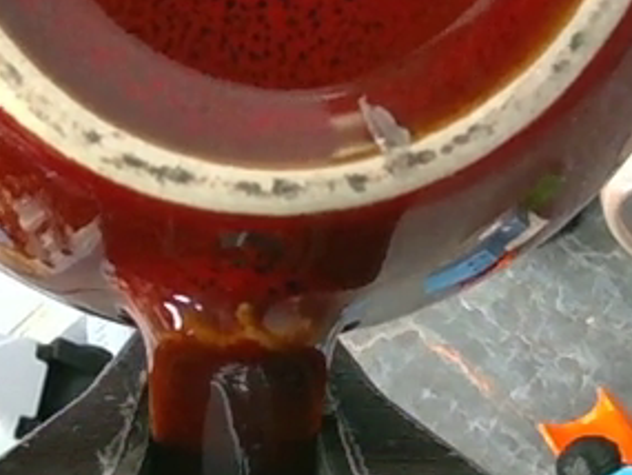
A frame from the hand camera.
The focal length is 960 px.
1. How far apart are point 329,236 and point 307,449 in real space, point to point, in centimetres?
I'd say 3.3 cm.
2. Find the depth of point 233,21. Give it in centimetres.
8.1 cm from the camera.
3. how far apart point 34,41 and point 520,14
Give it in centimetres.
Somewhere around 4.1 cm.
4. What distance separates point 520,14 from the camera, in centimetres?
Close to 8.3 cm.
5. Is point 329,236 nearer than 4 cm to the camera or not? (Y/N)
N
